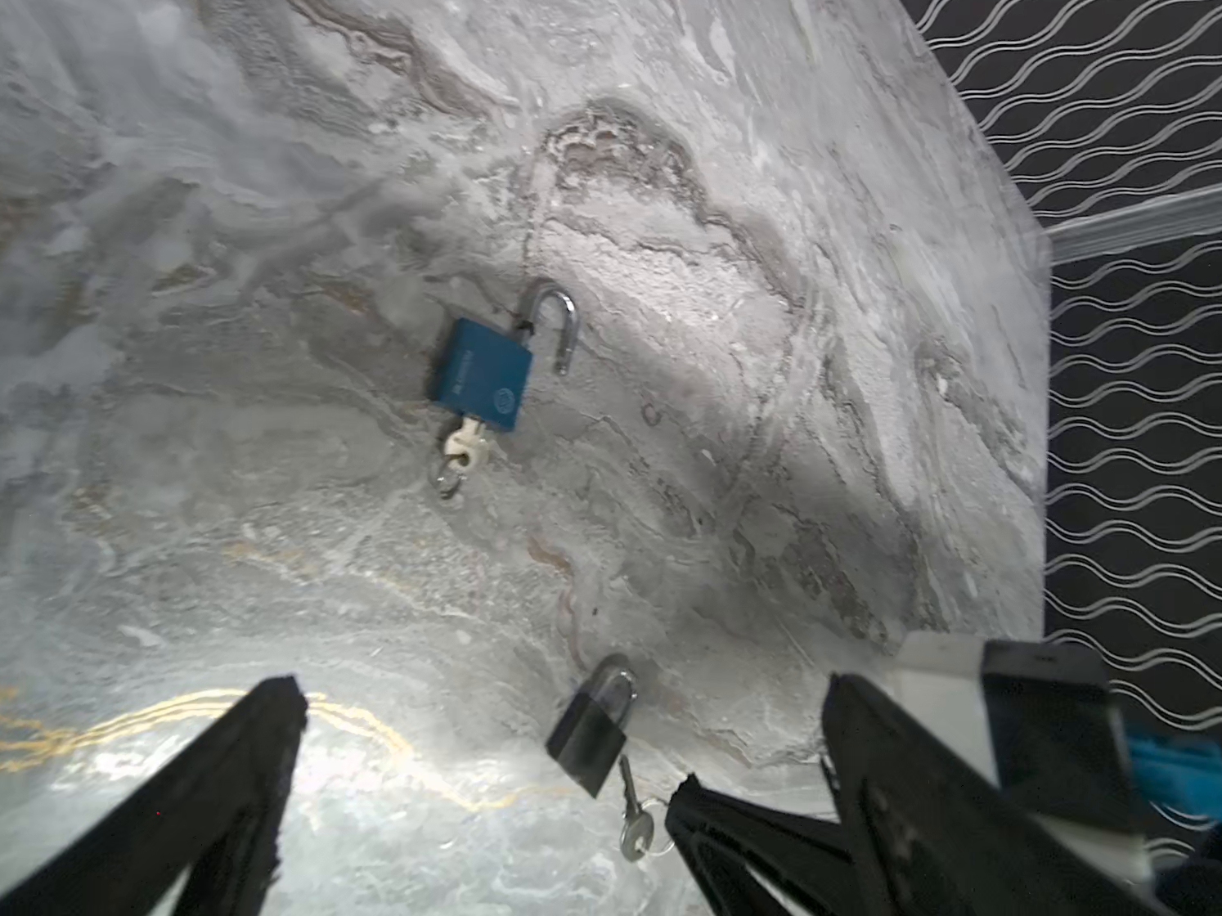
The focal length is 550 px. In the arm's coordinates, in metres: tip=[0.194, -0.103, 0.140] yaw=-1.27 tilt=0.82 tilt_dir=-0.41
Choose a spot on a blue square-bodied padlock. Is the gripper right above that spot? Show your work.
Blue square-bodied padlock: at (478, 388)
Spot straight below the gripper: (352, 581)
Error right in the picture ≈ 0.042 m
Error up in the picture ≈ 0.069 m
Picture right, in the arm's axes = (cos(yaw), sin(yaw)) = (cos(-1.27), sin(-1.27)) = (0.296, -0.955)
Picture up, in the arm's axes = (-sin(yaw), cos(yaw)) = (0.955, 0.296)
Move = error right × picture right + error up × picture up = 0.042 × (0.296, -0.955) + 0.069 × (0.955, 0.296) = (0.078, -0.020) m
Goal = tip + move = (0.194, -0.103) + (0.078, -0.020) = (0.272, -0.123) m
Distance to move = √(0.078² + (-0.020)²) = 0.081 m
Lined up (within 0.02 m)? 0.081 ≥ 0.02, so no
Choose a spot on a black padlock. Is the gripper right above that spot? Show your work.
Black padlock: at (587, 738)
Spot straight below the gripper: (352, 581)
Error right in the picture ≈ 0.102 m
Error up in the picture ≈ -0.074 m
Picture right, in the arm's axes = (cos(yaw), sin(yaw)) = (cos(-1.27), sin(-1.27)) = (0.296, -0.955)
Picture up, in the arm's axes = (-sin(yaw), cos(yaw)) = (0.955, 0.296)
Move = error right × picture right + error up × picture up = 0.102 × (0.296, -0.955) + (-0.074) × (0.955, 0.296) = (-0.040, -0.119) m
Goal = tip + move = (0.194, -0.103) + (-0.040, -0.119) = (0.154, -0.222) m
Distance to move = √((-0.040)² + (-0.119)²) = 0.126 m
Lined up (within 0.02 m)? 0.126 ≥ 0.02, so no
